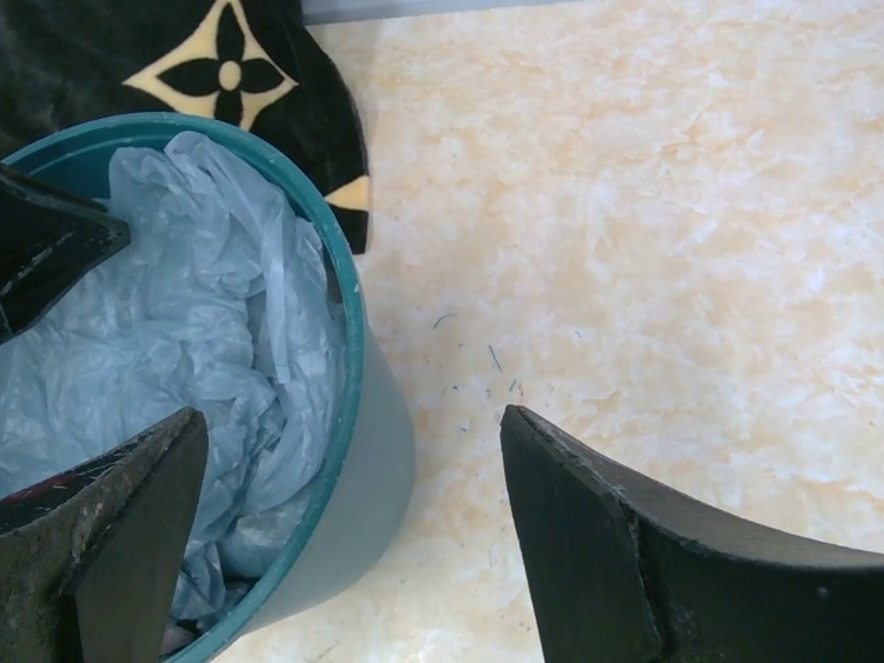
**To slip past the trash bag @ (x=199, y=325) without contact, should the gripper travel along the right or left part of the frame?**
Right.

**Which side should I shove the trash bag @ (x=199, y=325) from, right or left, so it slides out of the frame across the closer side edge?**
Right.

